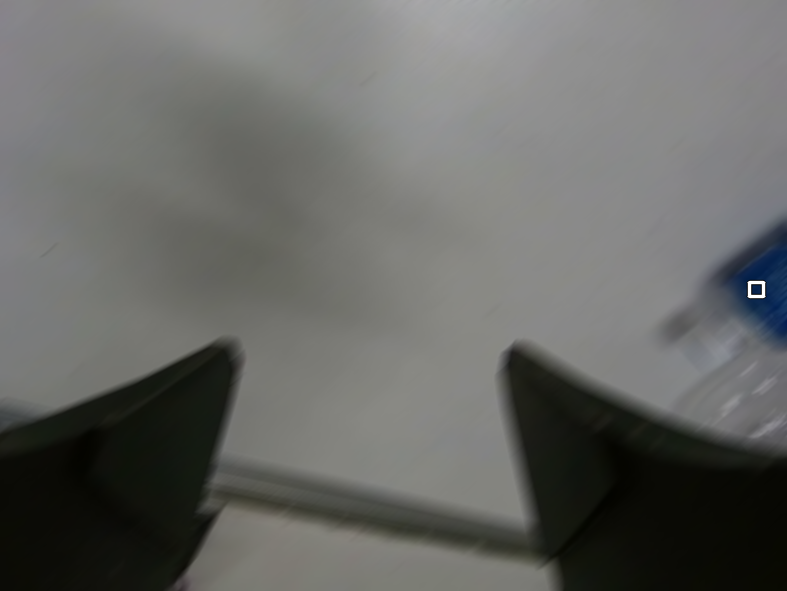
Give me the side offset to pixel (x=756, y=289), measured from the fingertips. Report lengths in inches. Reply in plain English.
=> 9.8 inches right, roughly.
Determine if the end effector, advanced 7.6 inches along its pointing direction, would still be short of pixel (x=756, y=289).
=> No.
